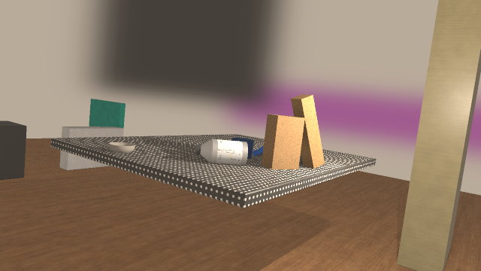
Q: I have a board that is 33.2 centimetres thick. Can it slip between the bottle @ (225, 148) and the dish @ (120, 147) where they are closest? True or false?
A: False
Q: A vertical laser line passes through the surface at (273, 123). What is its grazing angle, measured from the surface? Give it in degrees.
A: 1 degree
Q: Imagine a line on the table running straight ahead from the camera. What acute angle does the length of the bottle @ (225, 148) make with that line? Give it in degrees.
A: 78 degrees
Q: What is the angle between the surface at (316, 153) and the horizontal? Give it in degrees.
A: 90 degrees
